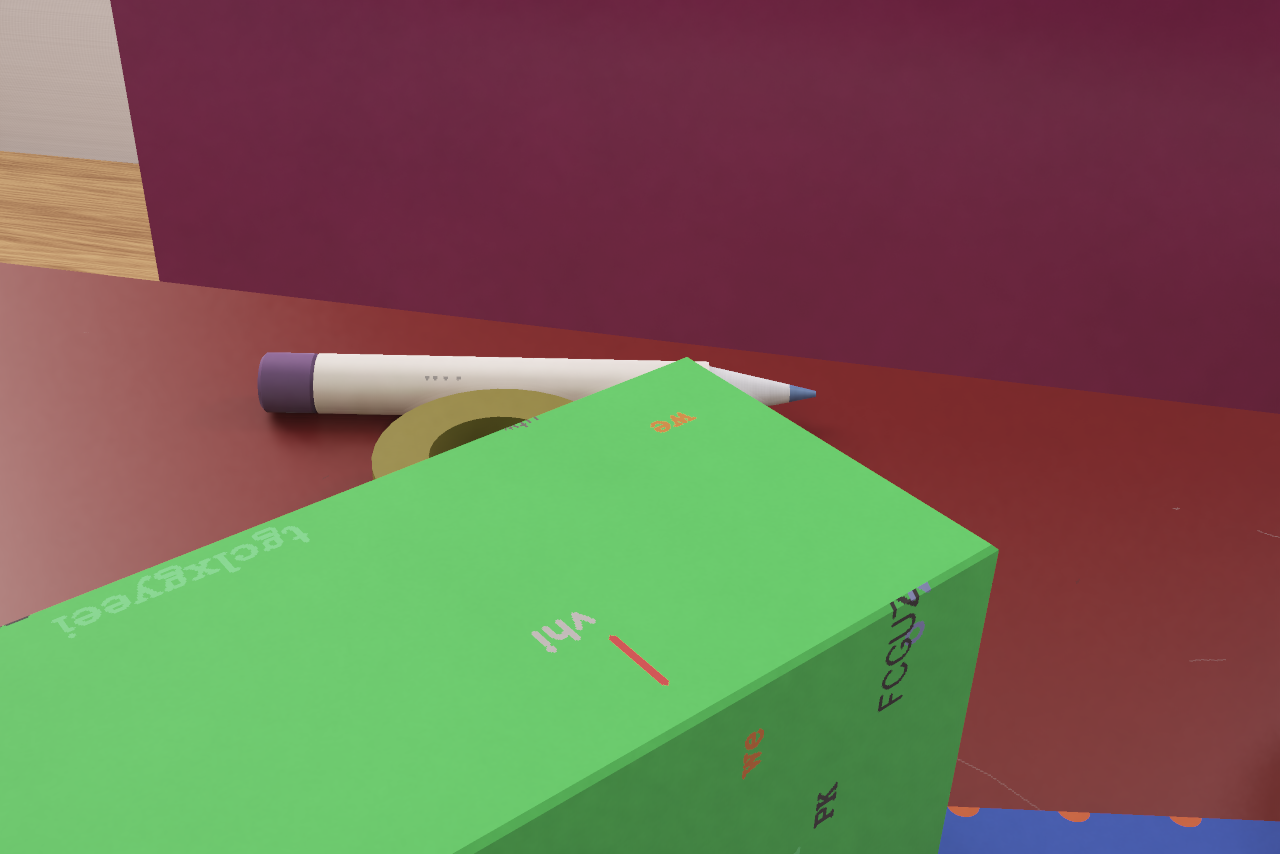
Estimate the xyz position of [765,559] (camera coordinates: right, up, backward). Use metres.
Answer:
(0.017, -0.018, -0.195)

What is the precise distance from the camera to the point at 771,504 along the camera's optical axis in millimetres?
206

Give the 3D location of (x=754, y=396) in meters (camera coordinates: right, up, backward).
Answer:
(0.030, 0.008, -0.377)

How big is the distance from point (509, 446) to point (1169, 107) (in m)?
0.45

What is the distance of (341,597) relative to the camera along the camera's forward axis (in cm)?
18.6

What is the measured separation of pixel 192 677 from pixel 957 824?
15.1cm

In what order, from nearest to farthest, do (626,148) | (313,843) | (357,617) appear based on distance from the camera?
(313,843)
(357,617)
(626,148)

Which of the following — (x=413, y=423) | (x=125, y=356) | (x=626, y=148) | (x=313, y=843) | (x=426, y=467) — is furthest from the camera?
(x=626, y=148)

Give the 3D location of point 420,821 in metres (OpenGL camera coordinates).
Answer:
(-0.024, -0.043, -0.155)

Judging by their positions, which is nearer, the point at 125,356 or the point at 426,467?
the point at 426,467

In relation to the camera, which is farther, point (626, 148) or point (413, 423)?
point (626, 148)

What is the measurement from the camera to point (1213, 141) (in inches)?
23.06

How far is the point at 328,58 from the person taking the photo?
2.111 ft

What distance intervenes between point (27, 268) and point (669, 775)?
1.157ft

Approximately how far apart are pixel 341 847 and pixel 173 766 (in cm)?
2.4

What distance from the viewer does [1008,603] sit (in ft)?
1.06

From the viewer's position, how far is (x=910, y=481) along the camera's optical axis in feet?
1.19

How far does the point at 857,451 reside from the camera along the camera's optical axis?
37.3 centimetres

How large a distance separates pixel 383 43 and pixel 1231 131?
1.188 feet

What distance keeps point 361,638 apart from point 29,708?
0.04 m

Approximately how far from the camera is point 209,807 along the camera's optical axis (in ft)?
0.51

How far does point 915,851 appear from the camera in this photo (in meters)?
0.23
